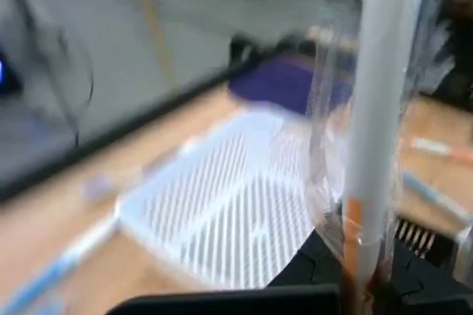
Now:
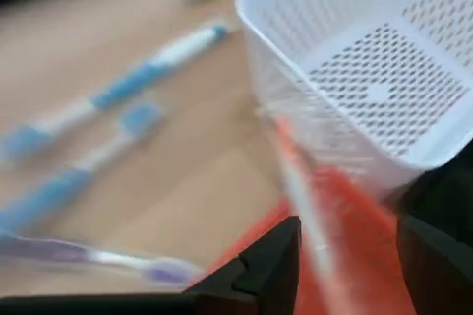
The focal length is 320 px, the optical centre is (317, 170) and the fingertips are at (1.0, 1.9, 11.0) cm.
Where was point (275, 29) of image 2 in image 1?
[153, 217]
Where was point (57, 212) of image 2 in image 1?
out of view
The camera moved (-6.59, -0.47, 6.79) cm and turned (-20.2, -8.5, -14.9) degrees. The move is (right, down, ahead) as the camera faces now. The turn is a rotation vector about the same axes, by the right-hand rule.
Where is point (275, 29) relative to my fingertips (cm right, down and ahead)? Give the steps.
Same point in image 1: (153, 217)
Lens distortion: small
Corrected for the turn = (153, 217) rotated by (20.2, 8.5, 14.9) degrees = (213, 68)
Parallax in x = 213 - 275 = -62 px
Pixels from centre = 213 - 317 = -104 px
Depth = (focal length * move right - pixels from centre * move ahead) / parallax = (320 * (-6.59) - (-104) * 6.79) / (-62) = (-2108.8 - (-706.16)) / (-62) = -1402.64 / (-62) = 22.6 cm
Right of the camera: about -2.9 cm
Down from the camera: about -10.1 cm
From the fingertips = (right, down, depth) - fingertips = (-2.9, -10.1, 22.6) - (1.0, 1.9, 11.0) = (-3.9, -12.0, 11.6) cm
Is that point where the fingertips would close? no
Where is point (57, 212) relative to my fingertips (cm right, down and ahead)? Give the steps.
Same point in image 1: out of view, so can't triangulate
Depth by eye: about 19.3 cm
Right of the camera: about -15.9 cm
Down from the camera: about 2.6 cm
From the fingertips = (right, down, depth) - fingertips = (-15.9, 2.6, 19.3) - (1.0, 1.9, 11.0) = (-16.9, 0.7, 8.3) cm
Is that point where the fingertips would close? no
